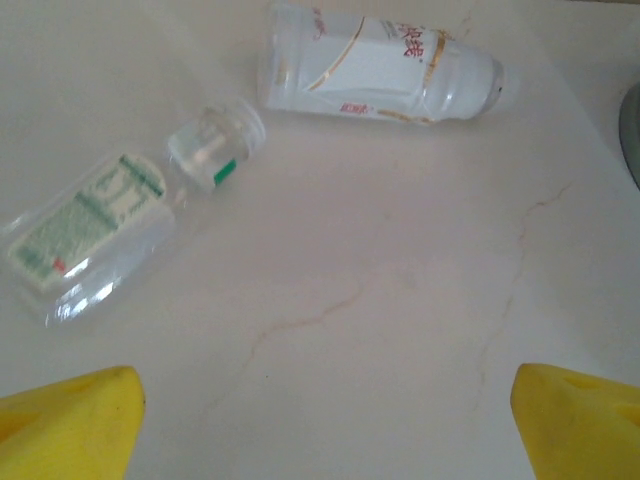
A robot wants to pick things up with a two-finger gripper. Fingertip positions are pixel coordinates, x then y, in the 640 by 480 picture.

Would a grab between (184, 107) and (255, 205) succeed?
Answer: Yes

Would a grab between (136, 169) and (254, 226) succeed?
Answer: No

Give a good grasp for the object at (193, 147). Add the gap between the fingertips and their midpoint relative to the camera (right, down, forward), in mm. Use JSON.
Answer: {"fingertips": [[179, 122], [257, 187]], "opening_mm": 68, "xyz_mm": [-68, -56, 259]}

